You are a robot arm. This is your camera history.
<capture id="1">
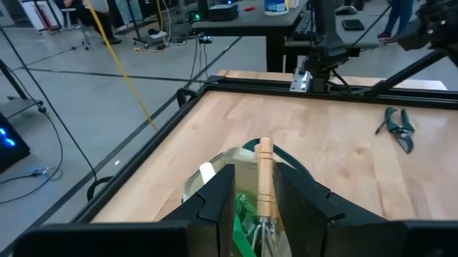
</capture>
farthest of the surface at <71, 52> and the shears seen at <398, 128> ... the surface at <71, 52>
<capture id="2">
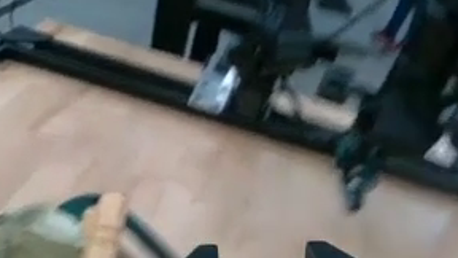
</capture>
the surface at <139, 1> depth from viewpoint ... 356 cm
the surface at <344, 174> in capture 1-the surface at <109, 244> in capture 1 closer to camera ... the surface at <109, 244> in capture 1
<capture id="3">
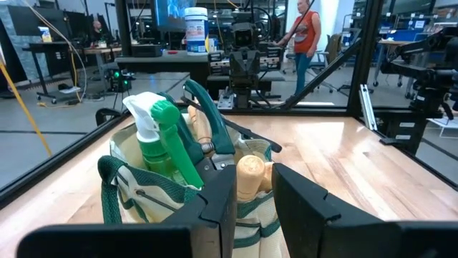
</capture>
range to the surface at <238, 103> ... 76 cm
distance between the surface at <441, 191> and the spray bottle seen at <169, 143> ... 46 cm
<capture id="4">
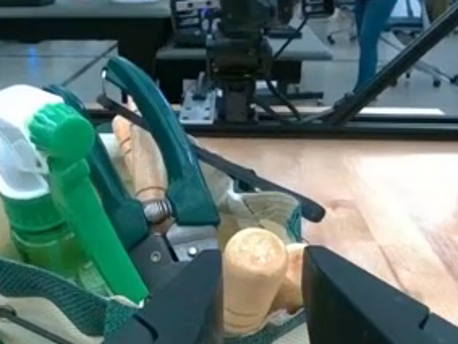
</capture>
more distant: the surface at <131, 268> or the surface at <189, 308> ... the surface at <131, 268>
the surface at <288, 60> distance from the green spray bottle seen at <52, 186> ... 93 cm
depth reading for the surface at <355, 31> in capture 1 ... 98 cm
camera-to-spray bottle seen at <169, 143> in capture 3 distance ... 17 cm
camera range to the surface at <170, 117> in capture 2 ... 73 cm
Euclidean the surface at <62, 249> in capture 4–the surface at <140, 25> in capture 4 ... 89 cm
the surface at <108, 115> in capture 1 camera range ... 247 cm
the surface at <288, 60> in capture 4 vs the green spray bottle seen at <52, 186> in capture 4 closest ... the green spray bottle seen at <52, 186> in capture 4
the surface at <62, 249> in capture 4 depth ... 20 cm
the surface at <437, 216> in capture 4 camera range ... 53 cm
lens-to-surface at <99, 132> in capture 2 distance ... 65 cm
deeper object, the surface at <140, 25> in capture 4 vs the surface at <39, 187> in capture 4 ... the surface at <140, 25> in capture 4
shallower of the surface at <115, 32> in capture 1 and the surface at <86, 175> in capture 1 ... the surface at <86, 175> in capture 1
